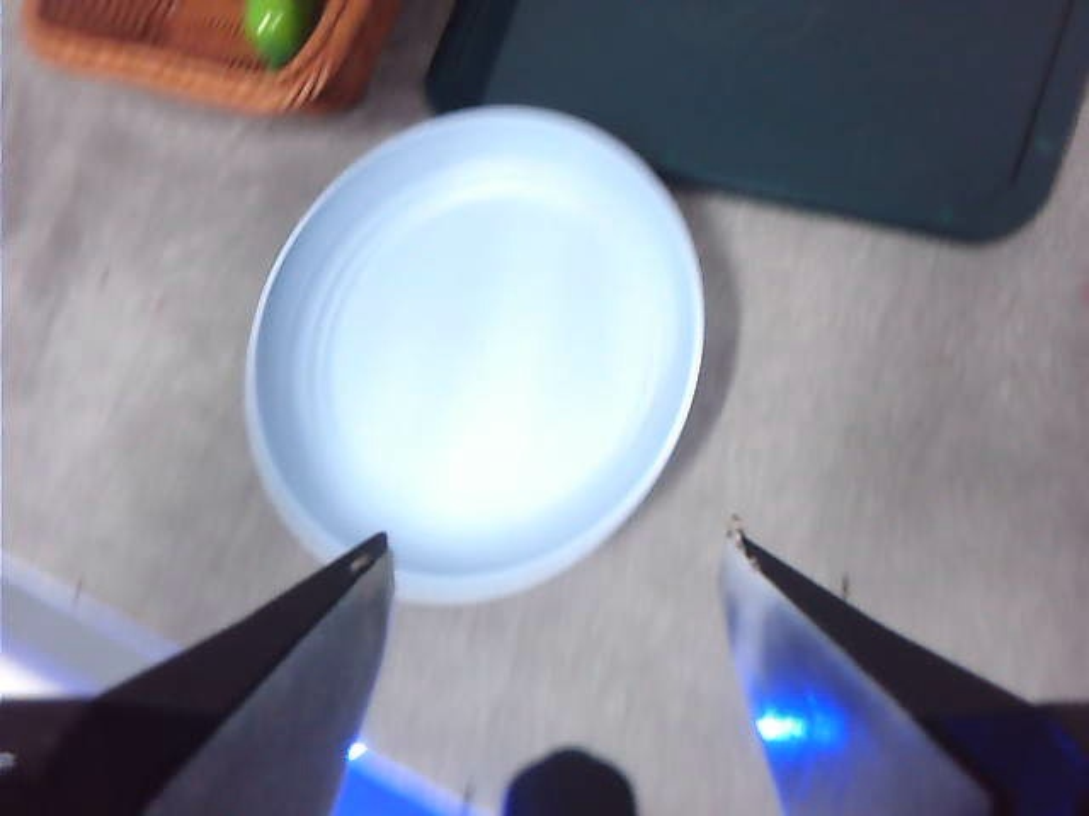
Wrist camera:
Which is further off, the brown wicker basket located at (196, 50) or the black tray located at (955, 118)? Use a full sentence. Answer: Of the pair the brown wicker basket located at (196, 50) and the black tray located at (955, 118), the one farther out is the brown wicker basket.
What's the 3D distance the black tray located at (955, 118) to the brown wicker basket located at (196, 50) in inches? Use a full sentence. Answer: The 3D distance between the black tray located at (955, 118) and the brown wicker basket located at (196, 50) comes to 14.3 in.
